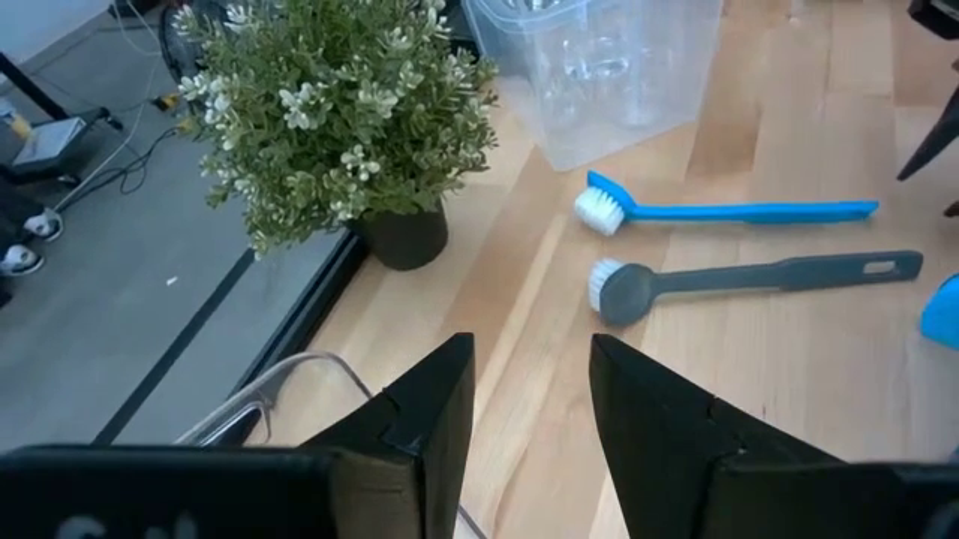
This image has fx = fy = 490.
Which way should the camera turn, left or right, for the thin grey brush handle located at 833,270 to leave the frame before whatever is at the centre of the current view does? Left.
Reading the image from its top edge downward, does the green leafy plant located at 340,110 come after the thin grey brush handle located at 833,270? No.
If someone slid the green leafy plant located at 340,110 farther out on the gripper's same side, would it move right or left as seen by the camera? Left.
If the green leafy plant located at 340,110 is handed over to where the thin grey brush handle located at 833,270 sits, which way does it travel in the image, left or right? Right.
